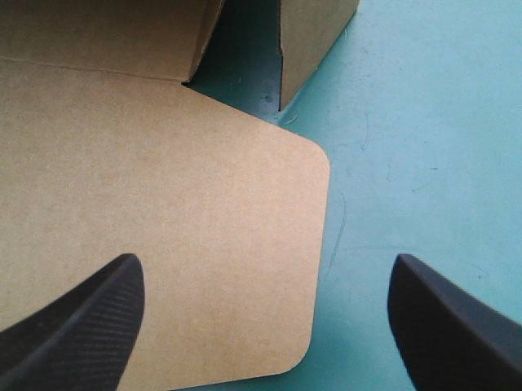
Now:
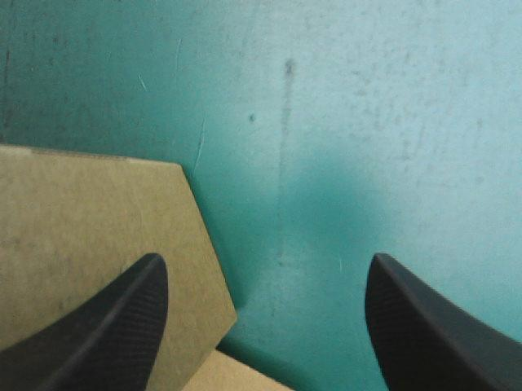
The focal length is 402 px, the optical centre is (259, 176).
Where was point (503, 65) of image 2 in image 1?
out of view
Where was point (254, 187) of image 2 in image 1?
out of view
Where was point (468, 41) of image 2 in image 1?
out of view
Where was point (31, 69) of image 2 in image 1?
out of view
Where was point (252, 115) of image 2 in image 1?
out of view
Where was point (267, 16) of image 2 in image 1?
out of view
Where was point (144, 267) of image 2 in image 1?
on the gripper
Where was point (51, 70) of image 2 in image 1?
out of view
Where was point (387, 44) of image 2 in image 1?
out of view
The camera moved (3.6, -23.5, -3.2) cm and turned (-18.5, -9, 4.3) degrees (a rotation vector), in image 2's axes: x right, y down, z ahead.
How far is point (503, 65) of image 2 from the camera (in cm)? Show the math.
Match in image 1: out of view, so can't triangulate
Estimated depth ≈ 22.6 cm
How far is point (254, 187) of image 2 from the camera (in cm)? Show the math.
Match in image 1: out of view, so can't triangulate
Estimated depth ≈ 25.2 cm
